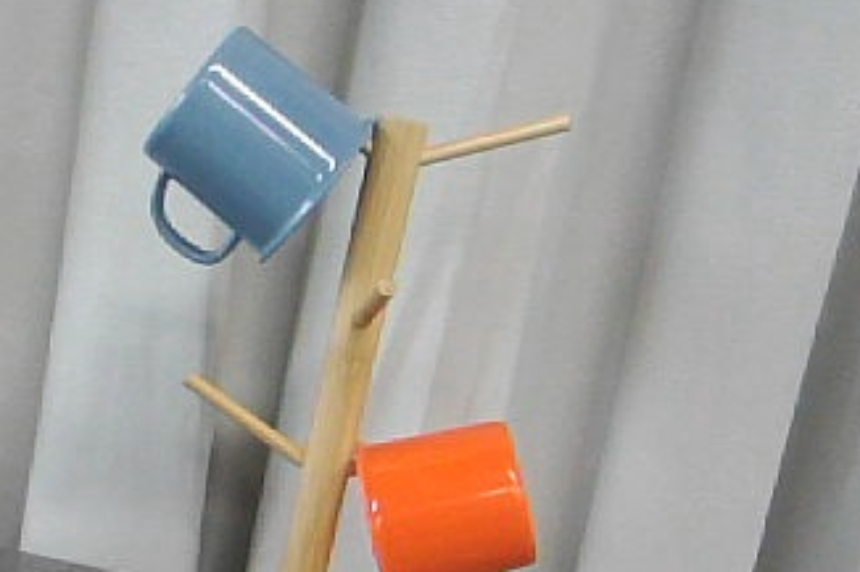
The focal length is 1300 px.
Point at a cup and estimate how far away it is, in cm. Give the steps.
Pixel: (251, 138)
Opposite edges: (173, 106), (308, 212)
Apparent span = √((308 - 173)² + (212 - 106)²) = 172 px
Physical span ≈ 6.6 cm
Distance = focal length × physical span / apparent span = 1300 × 6.6 / 172 = 49.9 cm
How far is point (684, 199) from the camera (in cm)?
66.4
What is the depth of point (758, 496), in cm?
69.1
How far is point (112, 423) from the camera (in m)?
0.72
